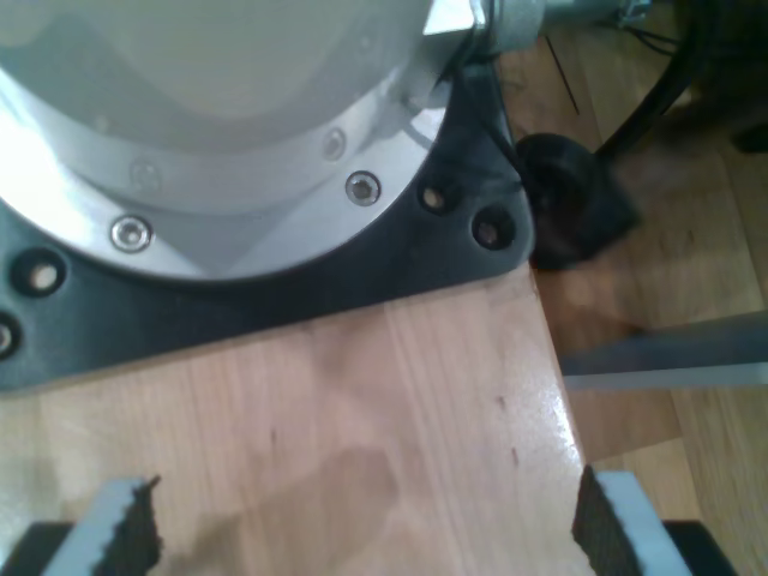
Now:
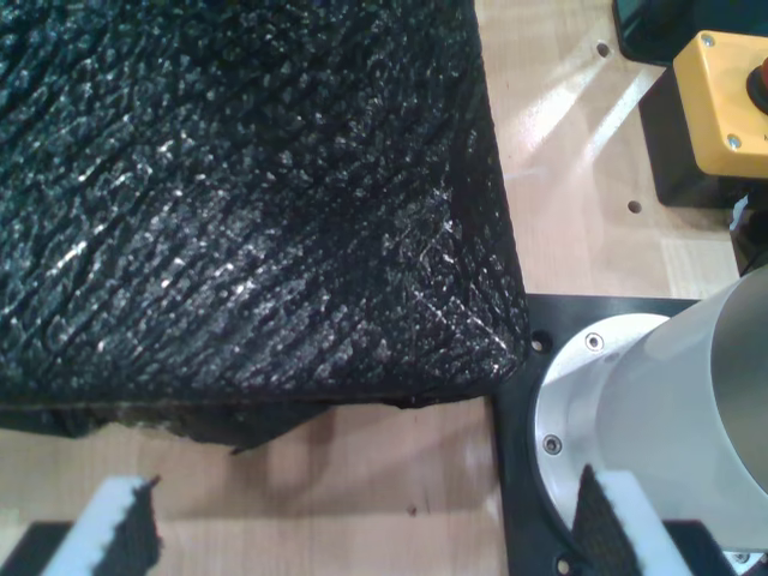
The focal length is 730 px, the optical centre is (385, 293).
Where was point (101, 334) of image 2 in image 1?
out of view
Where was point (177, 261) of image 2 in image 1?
out of view
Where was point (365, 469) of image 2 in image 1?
out of view
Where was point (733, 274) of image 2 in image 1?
out of view
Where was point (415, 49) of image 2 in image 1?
out of view
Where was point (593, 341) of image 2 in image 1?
out of view
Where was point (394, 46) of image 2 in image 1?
out of view
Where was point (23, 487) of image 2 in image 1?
out of view
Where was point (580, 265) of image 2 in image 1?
out of view
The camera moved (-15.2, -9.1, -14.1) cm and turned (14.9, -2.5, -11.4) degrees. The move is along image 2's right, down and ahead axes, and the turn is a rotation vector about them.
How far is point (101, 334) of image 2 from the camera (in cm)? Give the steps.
In image 1: out of view, so can't triangulate
Depth: about 21.0 cm
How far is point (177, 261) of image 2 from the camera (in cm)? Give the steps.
In image 1: out of view, so can't triangulate
Depth: about 22.3 cm
